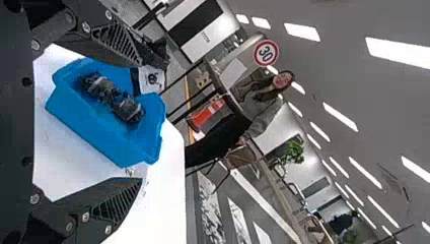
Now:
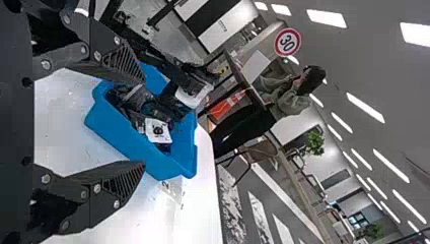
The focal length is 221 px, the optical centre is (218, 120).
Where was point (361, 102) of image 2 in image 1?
[336, 111]
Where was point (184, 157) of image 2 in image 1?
[147, 145]
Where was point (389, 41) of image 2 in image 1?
[358, 54]
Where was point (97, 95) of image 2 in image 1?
[58, 80]
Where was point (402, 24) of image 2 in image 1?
[367, 39]
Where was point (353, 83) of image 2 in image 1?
[329, 94]
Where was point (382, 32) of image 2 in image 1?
[352, 45]
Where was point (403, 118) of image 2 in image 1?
[373, 126]
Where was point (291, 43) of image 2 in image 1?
[269, 54]
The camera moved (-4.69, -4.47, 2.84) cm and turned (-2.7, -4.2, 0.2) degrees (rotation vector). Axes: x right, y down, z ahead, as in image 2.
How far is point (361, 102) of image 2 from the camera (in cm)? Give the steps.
Match in image 1: (336, 111)
Lens distortion: small
With the camera's turn undone = (336, 111) rotated by (2.7, 4.2, -0.2) degrees = (358, 99)
Disparity in x = 358 - 361 = -3 px, too small to triangulate
Depth ≈ 497.7 cm
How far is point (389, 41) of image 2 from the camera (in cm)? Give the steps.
Match in image 1: (358, 54)
Lens distortion: small
With the camera's turn undone = (358, 54) rotated by (2.7, 4.2, -0.2) degrees = (384, 38)
Disparity in x = 384 - 389 = -5 px, too small to triangulate
Depth ≈ 296.0 cm
